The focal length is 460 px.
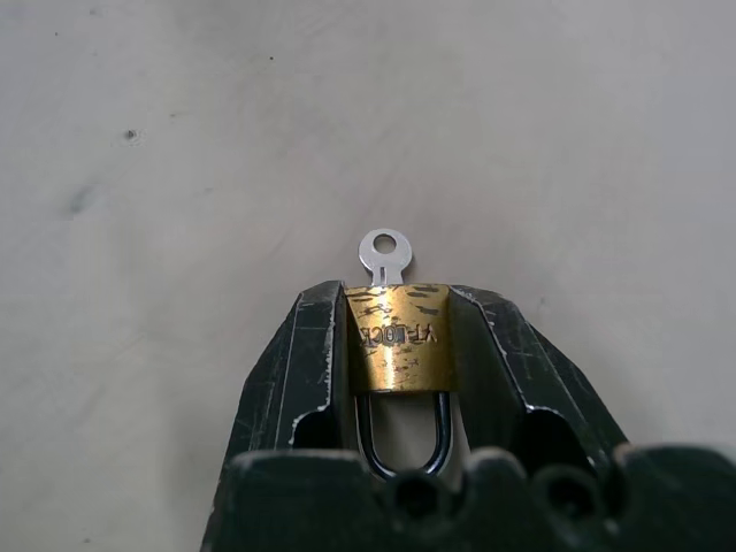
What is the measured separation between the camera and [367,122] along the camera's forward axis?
0.121 metres

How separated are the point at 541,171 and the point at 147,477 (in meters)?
0.117

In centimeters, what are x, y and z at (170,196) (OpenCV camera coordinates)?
(-4.5, -1.9, 10.7)

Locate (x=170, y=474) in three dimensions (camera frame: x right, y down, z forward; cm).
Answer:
(-3.7, 3.8, 8.7)

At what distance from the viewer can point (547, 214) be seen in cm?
11.8

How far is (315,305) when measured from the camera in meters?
0.093

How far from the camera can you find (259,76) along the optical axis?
122mm

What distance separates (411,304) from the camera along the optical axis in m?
0.102

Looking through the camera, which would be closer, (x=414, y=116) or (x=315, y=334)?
(x=315, y=334)

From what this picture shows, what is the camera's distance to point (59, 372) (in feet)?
0.302

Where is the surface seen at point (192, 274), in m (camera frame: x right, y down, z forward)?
(-0.038, 0.000, 0.100)

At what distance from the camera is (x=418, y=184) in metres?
0.115

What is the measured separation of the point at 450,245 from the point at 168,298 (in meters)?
0.066

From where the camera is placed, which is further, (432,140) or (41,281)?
(432,140)

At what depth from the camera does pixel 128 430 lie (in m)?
0.090

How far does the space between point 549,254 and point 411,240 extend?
3.5 cm

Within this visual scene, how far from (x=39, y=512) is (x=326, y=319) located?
63 millimetres

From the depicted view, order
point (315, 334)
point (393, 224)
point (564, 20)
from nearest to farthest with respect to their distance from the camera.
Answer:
1. point (315, 334)
2. point (393, 224)
3. point (564, 20)

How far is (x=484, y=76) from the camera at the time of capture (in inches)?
5.15

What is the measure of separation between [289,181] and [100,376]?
0.196 ft

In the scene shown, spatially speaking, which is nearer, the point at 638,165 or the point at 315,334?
the point at 315,334

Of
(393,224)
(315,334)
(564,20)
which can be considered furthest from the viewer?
(564,20)

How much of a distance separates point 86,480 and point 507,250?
0.102 m
